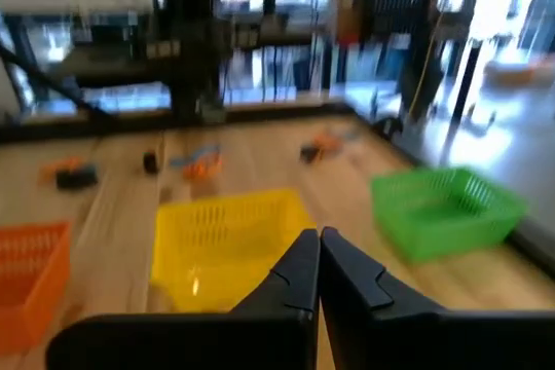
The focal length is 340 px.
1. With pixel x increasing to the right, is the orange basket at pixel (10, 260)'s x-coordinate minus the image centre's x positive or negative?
Negative.
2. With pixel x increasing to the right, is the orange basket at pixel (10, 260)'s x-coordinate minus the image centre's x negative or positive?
Negative.
